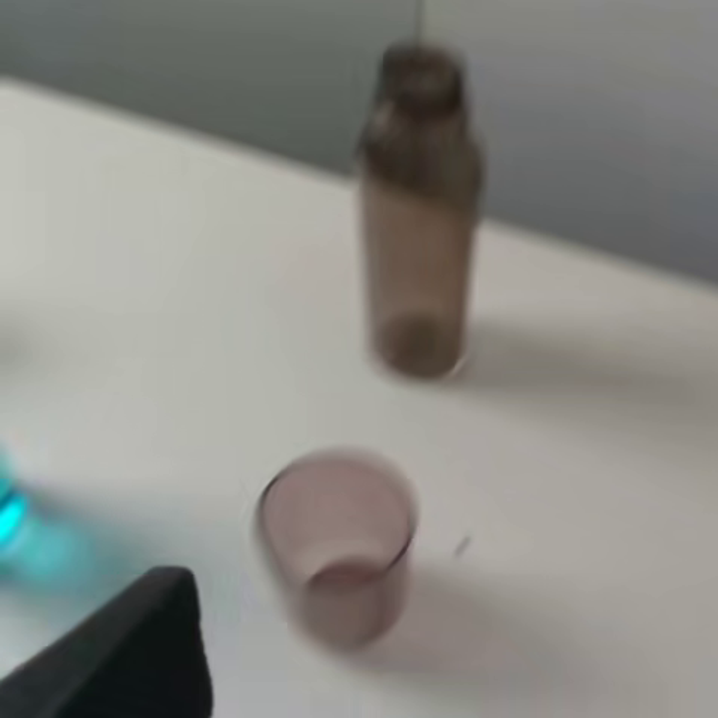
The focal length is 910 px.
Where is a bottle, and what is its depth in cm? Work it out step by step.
Position in the image: (421, 156)
Edges: (362, 211), (477, 211)
Span in pixels = 477 − 362 = 115 px
True span ≈ 6.0 cm
Distance = focal length × true span ÷ span in pixels = 910 × 6.0 ÷ 115 = 47.5 cm
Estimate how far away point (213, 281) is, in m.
0.600
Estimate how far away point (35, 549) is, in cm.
46.7
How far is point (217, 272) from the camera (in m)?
0.606
